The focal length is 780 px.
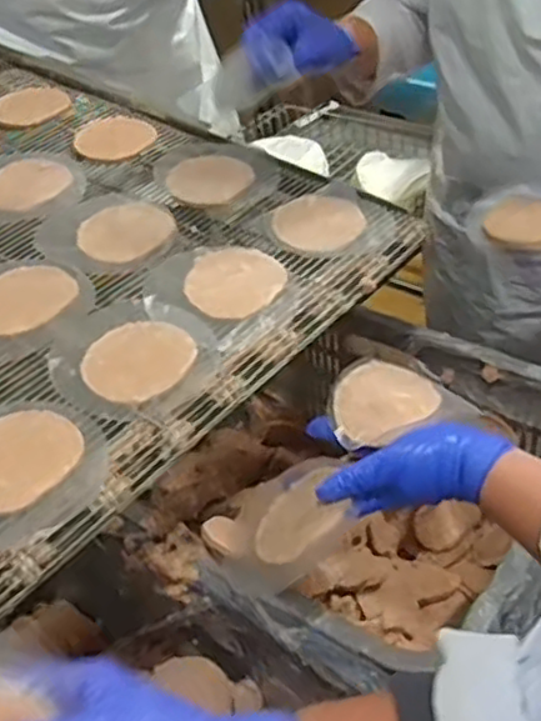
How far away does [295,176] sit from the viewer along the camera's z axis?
790 millimetres

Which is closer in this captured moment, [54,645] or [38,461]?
[38,461]

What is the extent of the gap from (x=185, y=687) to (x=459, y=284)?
0.657 meters

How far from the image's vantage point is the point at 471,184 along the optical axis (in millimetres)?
955

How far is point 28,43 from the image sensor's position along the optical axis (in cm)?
104.1

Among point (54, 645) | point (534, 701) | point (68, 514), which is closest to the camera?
point (534, 701)

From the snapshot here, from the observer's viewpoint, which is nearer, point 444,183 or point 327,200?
point 327,200

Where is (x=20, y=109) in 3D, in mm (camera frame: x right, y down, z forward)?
(-276, -277, 887)

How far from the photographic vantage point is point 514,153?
871mm

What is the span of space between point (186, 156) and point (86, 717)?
1.918 feet

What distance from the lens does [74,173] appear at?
2.618 feet

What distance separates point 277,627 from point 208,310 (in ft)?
0.832

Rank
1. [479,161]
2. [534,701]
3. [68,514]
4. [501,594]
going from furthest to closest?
1. [479,161]
2. [501,594]
3. [68,514]
4. [534,701]

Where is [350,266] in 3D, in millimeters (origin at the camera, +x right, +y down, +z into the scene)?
(69, -80, 678)

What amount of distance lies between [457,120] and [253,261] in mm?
411

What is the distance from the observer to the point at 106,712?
340 millimetres

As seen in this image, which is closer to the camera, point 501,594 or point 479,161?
point 501,594

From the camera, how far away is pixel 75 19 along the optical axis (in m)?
1.024

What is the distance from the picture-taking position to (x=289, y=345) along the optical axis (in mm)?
617

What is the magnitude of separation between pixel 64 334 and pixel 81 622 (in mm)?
344

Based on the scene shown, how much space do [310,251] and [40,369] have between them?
24.9cm

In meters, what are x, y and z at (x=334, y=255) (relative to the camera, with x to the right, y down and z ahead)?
(0.055, -0.090, 0.680)

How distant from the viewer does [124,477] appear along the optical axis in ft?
1.708
